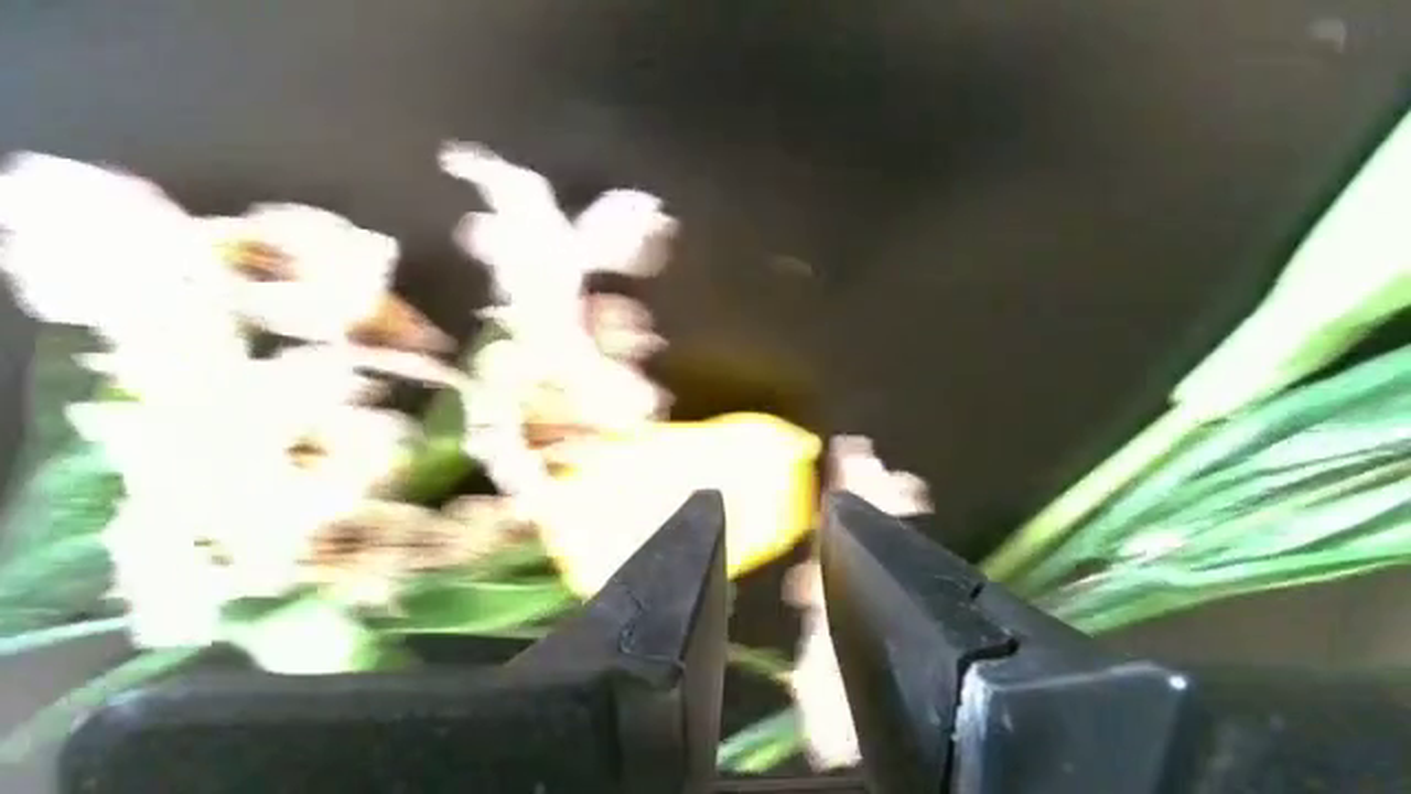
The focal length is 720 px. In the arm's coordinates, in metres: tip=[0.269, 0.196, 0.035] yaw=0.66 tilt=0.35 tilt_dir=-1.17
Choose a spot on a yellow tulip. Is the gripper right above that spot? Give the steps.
Yellow tulip: pixel (741, 453)
Spot straight below the gripper: (792, 362)
Offset right in the image ≈ -0.009 m
Offset up in the image ≈ -0.010 m
Image right, in the arm's axes = (cos(yaw), sin(yaw)) = (cos(0.66), sin(0.66)) = (0.790, 0.613)
Image up, in the arm's axes = (-sin(yaw), cos(yaw)) = (-0.613, 0.790)
Move = offset right × image right + offset up × image up = -0.009 × (0.790, 0.613) + (-0.010) × (-0.613, 0.790) = (-0.001, -0.013) m
New position = tip + move = (0.269, 0.196) + (-0.001, -0.013) = (0.268, 0.183) m
Length of the move = √((-0.001)² + (-0.013)²) = 0.013 m
Lined up (within 0.02 m)? 0.013 < 0.02, so yes
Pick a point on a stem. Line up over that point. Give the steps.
Stem: pixel (1178, 422)
Spot straight below the gripper: (792, 362)
Offset right in the image ≈ 0.077 m
Offset up in the image ≈ -0.009 m
Image right, in the arm's axes = (cos(yaw), sin(yaw)) = (cos(0.66), sin(0.66)) = (0.790, 0.613)
Image up, in the arm's axes = (-sin(yaw), cos(yaw)) = (-0.613, 0.790)
Move = offset right × image right + offset up × image up = 0.077 × (0.790, 0.613) + (-0.009) × (-0.613, 0.790) = (0.066, 0.040) m
New position = tip + move = (0.269, 0.196) + (0.066, 0.040) = (0.335, 0.236) m
Length of the move = √(0.066² + 0.040²) = 0.077 m
Already lined up (within 0.02 m)? 0.077 ≥ 0.02, so no
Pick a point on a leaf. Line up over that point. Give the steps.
Leaf: pixel (472, 607)
Spot straight below the gripper: (792, 362)
Offset right in the image ≈ -0.060 m
Offset up in the image ≈ -0.038 m
Image right, in the arm's axes = (cos(yaw), sin(yaw)) = (cos(0.66), sin(0.66)) = (0.790, 0.613)
Image up, in the arm's axes = (-sin(yaw), cos(yaw)) = (-0.613, 0.790)
Move = offset right × image right + offset up × image up = -0.060 × (0.790, 0.613) + (-0.038) × (-0.613, 0.790) = (-0.024, -0.067) m
New position = tip + move = (0.269, 0.196) + (-0.024, -0.067) = (0.245, 0.129) m
Length of the move = √((-0.024)² + (-0.067)²) = 0.071 m
Already lined up (within 0.02 m)? 0.071 ≥ 0.02, so no
